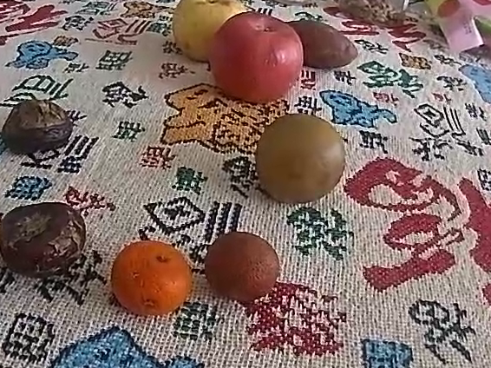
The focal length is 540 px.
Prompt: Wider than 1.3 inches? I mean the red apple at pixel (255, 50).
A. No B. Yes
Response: B

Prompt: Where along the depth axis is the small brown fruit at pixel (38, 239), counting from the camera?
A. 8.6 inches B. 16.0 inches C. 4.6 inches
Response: A

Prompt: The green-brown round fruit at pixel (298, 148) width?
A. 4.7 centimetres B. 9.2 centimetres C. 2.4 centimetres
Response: A

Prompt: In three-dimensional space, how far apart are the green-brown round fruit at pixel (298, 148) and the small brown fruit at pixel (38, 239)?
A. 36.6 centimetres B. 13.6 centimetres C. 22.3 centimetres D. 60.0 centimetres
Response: B

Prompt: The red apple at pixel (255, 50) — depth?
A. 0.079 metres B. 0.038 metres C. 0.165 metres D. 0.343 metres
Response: D

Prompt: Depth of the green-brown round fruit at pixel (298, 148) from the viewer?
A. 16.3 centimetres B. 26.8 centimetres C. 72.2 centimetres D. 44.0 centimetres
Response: B

